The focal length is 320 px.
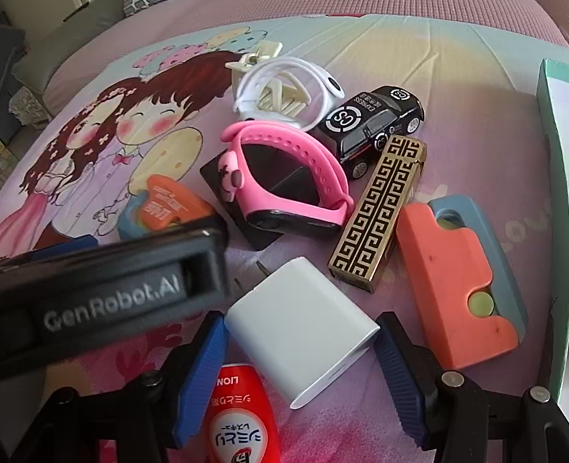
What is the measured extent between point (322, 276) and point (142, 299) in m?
0.069

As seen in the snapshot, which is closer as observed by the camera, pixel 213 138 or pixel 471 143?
pixel 471 143

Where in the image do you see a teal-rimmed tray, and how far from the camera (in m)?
[560,233], 0.092 m

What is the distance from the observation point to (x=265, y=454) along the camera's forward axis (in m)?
0.091

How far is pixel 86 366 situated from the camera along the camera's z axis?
14.2cm

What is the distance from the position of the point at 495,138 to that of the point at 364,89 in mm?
93

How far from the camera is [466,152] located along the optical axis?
14.7cm

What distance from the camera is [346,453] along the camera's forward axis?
92 millimetres

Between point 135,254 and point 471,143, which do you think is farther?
point 471,143

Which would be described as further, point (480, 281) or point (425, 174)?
point (425, 174)

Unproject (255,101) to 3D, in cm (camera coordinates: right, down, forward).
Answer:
(-1.8, -7.7, 17.6)

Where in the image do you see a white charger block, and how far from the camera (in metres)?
(297, 330), 0.103 metres

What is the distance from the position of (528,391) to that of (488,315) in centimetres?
3.3

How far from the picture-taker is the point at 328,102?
0.152m

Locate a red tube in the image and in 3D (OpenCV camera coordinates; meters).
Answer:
(241, 432), at (-0.016, 0.071, 0.094)

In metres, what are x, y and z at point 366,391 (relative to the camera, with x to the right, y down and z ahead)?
(0.030, 0.060, 0.104)

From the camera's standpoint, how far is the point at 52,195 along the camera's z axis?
0.833 ft

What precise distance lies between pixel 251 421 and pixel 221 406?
12mm

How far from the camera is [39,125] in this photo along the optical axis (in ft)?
6.345

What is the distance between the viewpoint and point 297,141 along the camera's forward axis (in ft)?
0.468
